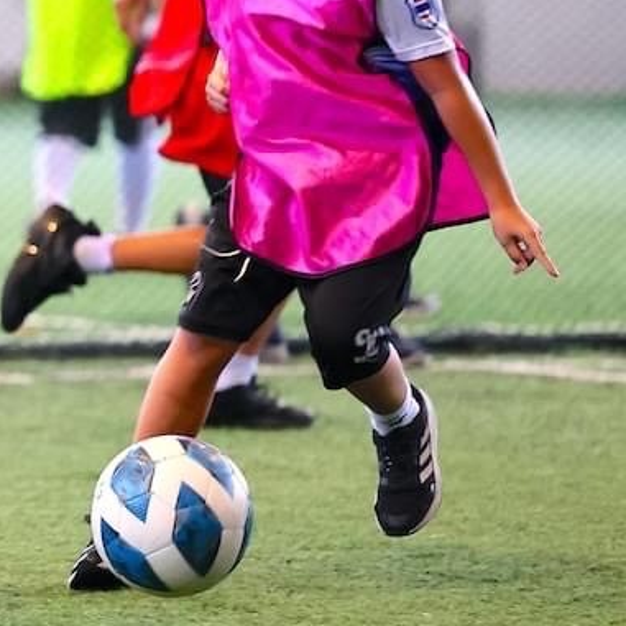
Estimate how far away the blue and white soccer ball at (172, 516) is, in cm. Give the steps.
Endpoints: (90, 516), (253, 516)
Physical span: about 25.9 cm
Span in pixels = 253 - 90 = 163 px
Focal length: about 5130 px
Distance = focal length * physical span / span in pixels = 5130 * 25.9 / 163 = 815.1 cm
